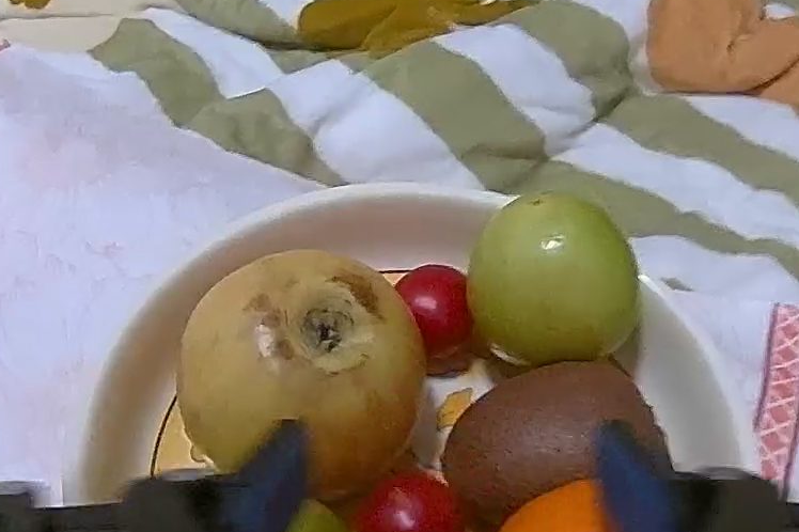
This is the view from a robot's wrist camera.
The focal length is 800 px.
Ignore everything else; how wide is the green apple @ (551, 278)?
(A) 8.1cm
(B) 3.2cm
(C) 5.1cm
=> C
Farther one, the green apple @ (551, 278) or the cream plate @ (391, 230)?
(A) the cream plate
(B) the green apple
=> A
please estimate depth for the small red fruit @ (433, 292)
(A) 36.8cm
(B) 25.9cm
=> B
